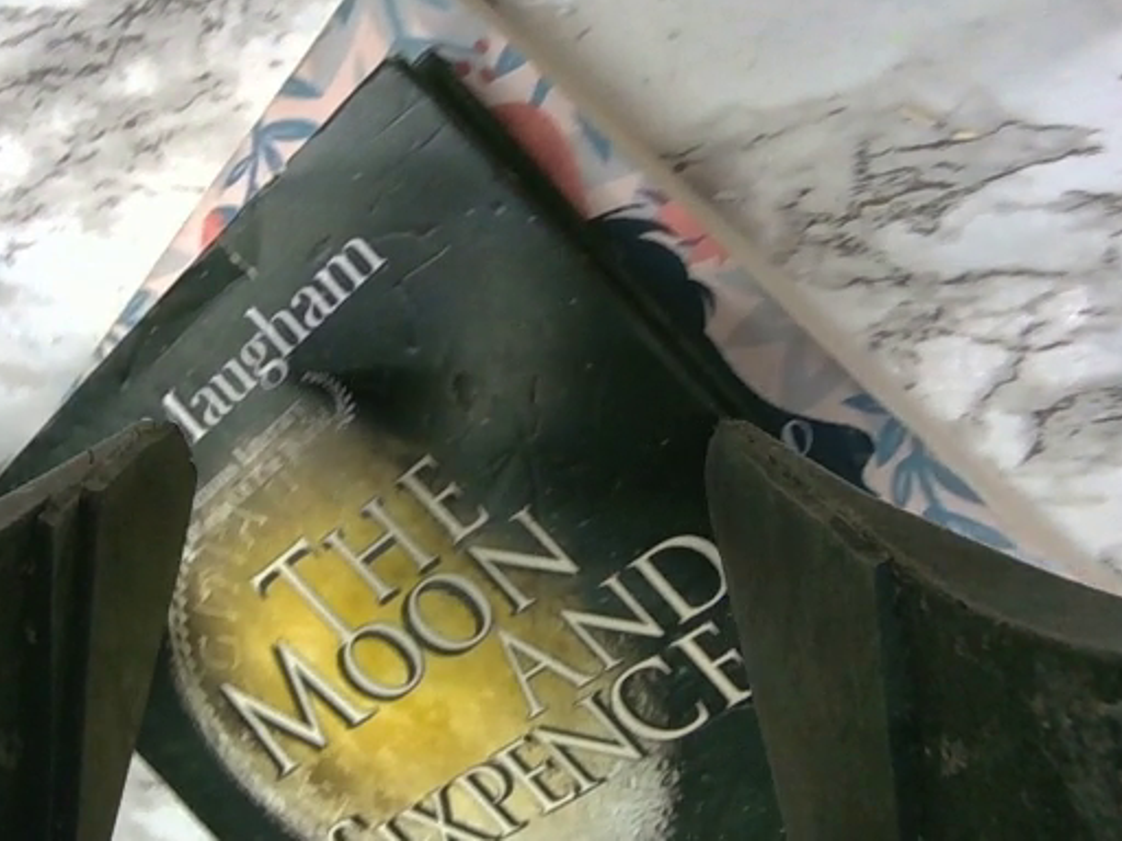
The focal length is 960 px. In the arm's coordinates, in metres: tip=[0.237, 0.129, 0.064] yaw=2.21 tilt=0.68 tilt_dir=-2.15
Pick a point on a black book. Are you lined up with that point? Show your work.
Black book: pixel (450, 666)
Going straight down, the gripper lands at: (467, 416)
Offset right in the image ≈ -0.005 m
Offset up in the image ≈ -0.050 m
Image right, in the arm's axes = (cos(yaw), sin(yaw)) = (cos(2.21), sin(2.21)) = (-0.597, 0.803)
Image up, in the arm's axes = (-sin(yaw), cos(yaw)) = (-0.803, -0.597)
Move = offset right * image right + offset up * image up = -0.005 * (-0.597, 0.803) + (-0.050) * (-0.803, -0.597) = (0.043, 0.026) m
New position = tip + move = (0.237, 0.129) + (0.043, 0.026) = (0.280, 0.155) m
Length of the move = sqrt(0.043^2 + 0.026^2) = 0.050 m
Lined up (within 0.02 m)? 0.050 >= 0.02, so no
